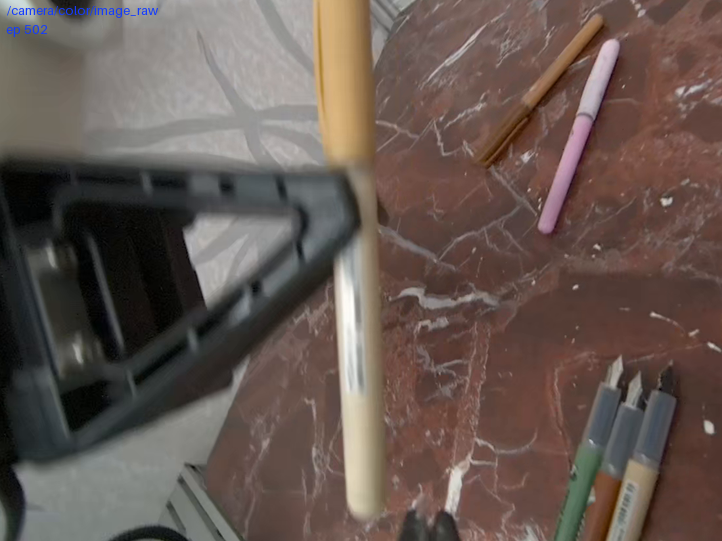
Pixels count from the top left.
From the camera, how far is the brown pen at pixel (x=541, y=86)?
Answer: 339 millimetres
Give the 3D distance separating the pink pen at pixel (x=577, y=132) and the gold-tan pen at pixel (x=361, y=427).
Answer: 257 millimetres
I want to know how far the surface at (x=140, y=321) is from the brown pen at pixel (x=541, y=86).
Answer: 331 millimetres
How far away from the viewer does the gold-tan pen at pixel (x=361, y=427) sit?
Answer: 112 millimetres
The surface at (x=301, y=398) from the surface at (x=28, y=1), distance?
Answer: 371 millimetres
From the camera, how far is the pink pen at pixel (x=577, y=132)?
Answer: 283 millimetres
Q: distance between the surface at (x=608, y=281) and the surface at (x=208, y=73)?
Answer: 596 millimetres
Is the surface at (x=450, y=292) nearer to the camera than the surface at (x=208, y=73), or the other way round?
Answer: the surface at (x=450, y=292)
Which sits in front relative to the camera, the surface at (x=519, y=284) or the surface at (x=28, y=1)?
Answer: the surface at (x=28, y=1)
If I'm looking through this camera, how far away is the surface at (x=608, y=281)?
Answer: 230 millimetres
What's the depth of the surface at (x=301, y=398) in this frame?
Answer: 448 millimetres
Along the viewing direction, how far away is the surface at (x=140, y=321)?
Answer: 119 millimetres
